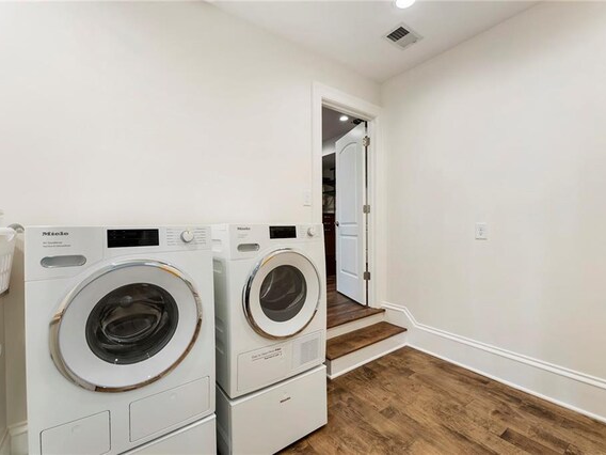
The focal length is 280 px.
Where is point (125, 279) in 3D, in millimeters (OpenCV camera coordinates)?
(-652, 190, 1031)

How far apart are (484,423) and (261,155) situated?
6.92 ft

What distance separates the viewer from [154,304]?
1175 mm

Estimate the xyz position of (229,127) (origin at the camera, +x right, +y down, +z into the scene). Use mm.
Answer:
(-490, -669, 1881)

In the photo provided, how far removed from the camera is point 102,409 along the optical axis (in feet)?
3.26

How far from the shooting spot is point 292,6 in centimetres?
182

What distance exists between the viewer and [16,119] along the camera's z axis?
1.29m

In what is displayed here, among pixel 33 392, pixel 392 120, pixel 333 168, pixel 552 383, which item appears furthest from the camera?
pixel 333 168

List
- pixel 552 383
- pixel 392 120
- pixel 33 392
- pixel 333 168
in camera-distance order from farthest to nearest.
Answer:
1. pixel 333 168
2. pixel 392 120
3. pixel 552 383
4. pixel 33 392

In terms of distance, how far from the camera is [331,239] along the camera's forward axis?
5170 mm

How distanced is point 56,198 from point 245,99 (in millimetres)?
1239

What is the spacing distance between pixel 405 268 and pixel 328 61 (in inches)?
76.4

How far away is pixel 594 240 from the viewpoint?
1.60 metres

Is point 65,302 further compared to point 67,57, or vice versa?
point 67,57

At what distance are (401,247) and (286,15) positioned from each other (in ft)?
6.74

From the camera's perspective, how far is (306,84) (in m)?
2.24

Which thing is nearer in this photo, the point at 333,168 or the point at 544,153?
the point at 544,153

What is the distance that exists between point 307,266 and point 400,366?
1.28m

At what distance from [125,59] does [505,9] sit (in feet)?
7.80

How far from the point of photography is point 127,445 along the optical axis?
1.04 metres

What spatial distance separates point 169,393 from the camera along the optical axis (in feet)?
3.68

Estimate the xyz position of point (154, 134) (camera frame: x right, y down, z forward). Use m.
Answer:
(-0.86, -0.54, 1.61)

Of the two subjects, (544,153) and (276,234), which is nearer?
(276,234)
